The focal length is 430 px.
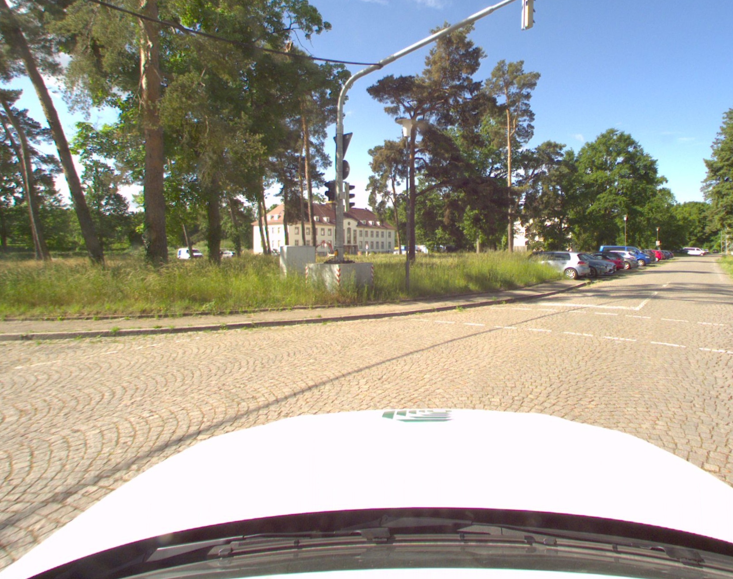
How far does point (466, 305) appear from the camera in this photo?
39.2 feet

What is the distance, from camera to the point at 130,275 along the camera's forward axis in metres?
12.7

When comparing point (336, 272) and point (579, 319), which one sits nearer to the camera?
point (579, 319)

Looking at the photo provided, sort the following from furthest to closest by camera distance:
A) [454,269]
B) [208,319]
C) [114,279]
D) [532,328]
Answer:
[454,269], [114,279], [208,319], [532,328]

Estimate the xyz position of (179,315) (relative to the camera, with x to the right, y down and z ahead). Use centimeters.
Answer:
(-424, 54, 1058)

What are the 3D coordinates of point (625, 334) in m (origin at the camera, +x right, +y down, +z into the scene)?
(4.56, 0.78, 7.20)

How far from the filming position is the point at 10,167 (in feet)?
134

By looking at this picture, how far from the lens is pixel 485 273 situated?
15.6m

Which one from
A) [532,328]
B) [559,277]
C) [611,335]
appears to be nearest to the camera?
[611,335]

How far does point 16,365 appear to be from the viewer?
6.66 metres

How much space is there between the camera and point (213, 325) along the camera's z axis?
953 cm

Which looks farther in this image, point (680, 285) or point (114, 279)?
point (680, 285)

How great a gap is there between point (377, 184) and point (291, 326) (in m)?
69.5

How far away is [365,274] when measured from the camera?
12.6 metres

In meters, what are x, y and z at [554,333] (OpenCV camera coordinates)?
(3.37, 0.77, 7.42)

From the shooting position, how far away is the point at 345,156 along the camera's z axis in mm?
12805

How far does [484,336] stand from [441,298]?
5.63 m

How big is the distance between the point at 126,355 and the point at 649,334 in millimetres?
8512

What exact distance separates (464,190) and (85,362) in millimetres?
23081

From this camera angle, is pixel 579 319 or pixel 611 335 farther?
pixel 579 319

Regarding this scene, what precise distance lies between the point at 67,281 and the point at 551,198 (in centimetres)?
6693

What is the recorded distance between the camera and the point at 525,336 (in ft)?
23.5

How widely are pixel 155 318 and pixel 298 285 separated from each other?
3.43m
